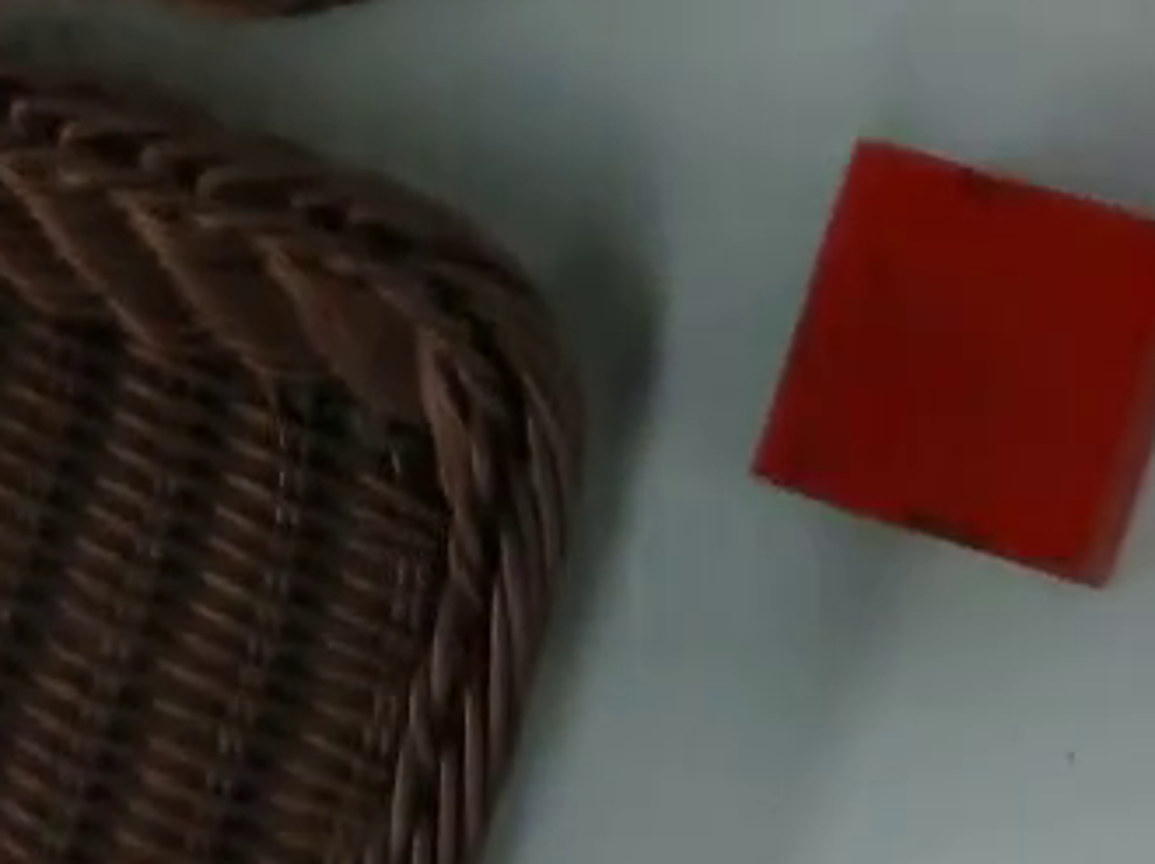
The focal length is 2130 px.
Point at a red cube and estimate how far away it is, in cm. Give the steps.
Pixel: (992, 341)
Edges: (931, 532), (1038, 188)
Size in pixels = sqrt((1038 - 931)^2 + (532 - 188)^2) = 360 px
Actual size: about 4.9 cm
Depth = focal length * actual size / size in pixels = 2130 * 4.9 / 360 = 29.0 cm
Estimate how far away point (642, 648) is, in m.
0.35
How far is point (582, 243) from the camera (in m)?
0.36
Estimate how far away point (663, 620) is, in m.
0.35
